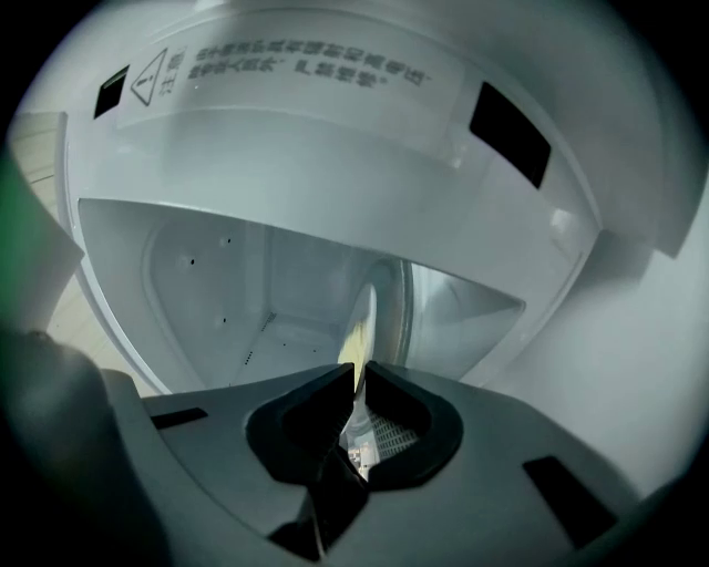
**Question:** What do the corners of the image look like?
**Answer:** Dark and rounded off

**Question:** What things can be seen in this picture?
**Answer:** Open microwave, warning label, gripper with black fingertips

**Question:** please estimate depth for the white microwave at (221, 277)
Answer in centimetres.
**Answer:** 17.9 centimetres

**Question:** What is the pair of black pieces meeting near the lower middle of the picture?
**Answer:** They are the fingertips of the gripper.

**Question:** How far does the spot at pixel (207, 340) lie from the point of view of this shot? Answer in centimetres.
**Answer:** 16.1 centimetres

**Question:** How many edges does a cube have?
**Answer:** Twelve

